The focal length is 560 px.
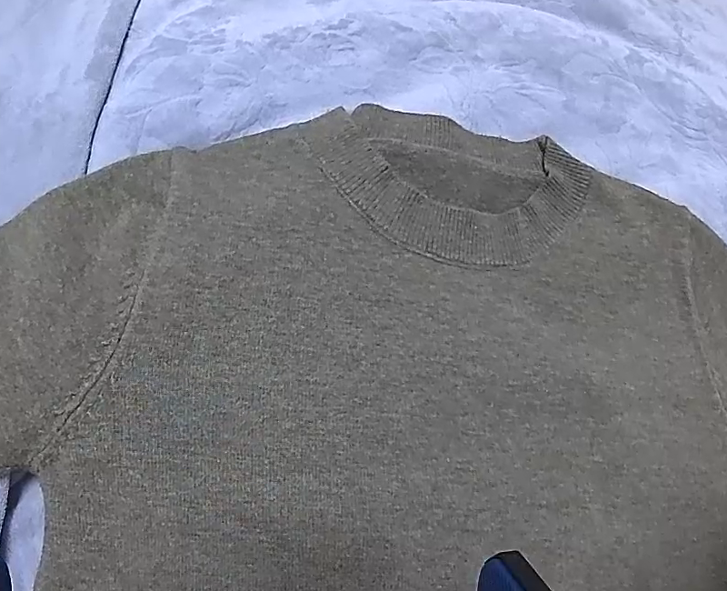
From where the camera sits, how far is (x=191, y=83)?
0.323 meters

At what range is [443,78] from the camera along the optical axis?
0.344 metres

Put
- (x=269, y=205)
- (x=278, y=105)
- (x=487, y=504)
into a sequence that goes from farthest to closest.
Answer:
(x=278, y=105) > (x=269, y=205) > (x=487, y=504)

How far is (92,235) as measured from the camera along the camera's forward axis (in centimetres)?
26.8

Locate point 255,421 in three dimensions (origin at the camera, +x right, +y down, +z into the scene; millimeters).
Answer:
(-49, 57, 247)

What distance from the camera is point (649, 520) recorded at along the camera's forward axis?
0.262 m

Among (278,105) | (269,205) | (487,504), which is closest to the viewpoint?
(487,504)

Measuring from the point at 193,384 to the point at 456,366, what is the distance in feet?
0.421

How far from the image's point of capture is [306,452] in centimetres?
24.7

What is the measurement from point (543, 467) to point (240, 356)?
0.160 metres

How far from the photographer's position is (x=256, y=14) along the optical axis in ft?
1.167

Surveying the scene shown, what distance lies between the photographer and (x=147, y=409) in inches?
9.37

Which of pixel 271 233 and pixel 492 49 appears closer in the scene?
pixel 271 233

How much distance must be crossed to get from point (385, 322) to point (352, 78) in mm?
161

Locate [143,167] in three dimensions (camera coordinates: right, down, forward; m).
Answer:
(-0.119, -0.075, 0.293)

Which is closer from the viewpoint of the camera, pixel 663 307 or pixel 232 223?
pixel 232 223

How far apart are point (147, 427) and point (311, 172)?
0.516 feet

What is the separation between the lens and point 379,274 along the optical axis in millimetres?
290

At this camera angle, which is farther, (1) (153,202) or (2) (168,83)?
(2) (168,83)

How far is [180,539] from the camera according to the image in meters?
0.220

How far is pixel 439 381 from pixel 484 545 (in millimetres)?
82

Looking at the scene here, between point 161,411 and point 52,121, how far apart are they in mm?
203

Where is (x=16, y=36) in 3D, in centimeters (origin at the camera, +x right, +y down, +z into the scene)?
(-23.6, -20.4, 32.5)
